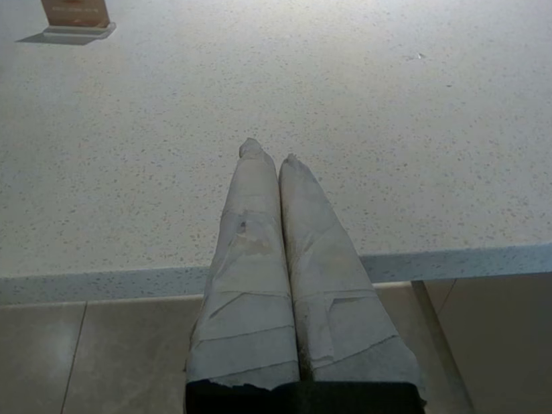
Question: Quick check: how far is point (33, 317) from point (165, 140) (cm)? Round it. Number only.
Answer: 107

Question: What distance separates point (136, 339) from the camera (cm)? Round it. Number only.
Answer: 119

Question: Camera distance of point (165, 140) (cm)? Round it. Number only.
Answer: 44

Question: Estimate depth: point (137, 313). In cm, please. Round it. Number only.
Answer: 125

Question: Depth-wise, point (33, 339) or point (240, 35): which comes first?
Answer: point (240, 35)

